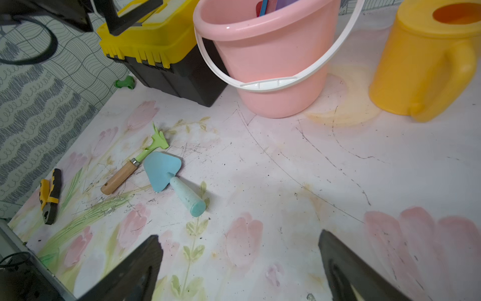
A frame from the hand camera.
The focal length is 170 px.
**Which side of the light-blue trowel at <162, 169> do I put my fingers on to slide it farther from the gripper, right or left, in the camera view?**
right

**If something is placed just left of the yellow watering can at <416, 68> in the picture, is it on the side of the yellow watering can at <416, 68> that faces the light-blue trowel at <162, 169>?**
yes

**If a portrait-mode effect kept the foreground crisp and blurred the background, which of the light-blue trowel at <162, 169> or the yellow watering can at <416, 68> would end up sharper?**
the yellow watering can

**Suppose the camera were aimed squarely at the yellow watering can at <416, 68>. Which way, left or right, should it pan to center the green rake at <159, 141>?**
left

**Assuming the yellow watering can at <416, 68> and the green rake at <159, 141> were identical in real size, which would cover fewer pixels, the yellow watering can at <416, 68> or the green rake at <159, 141>?**
the green rake

**Which image half, right or left, should the arm drop a lid in so it shares a side with the part of the yellow-lidded black toolbox at <156, 34>?**
left

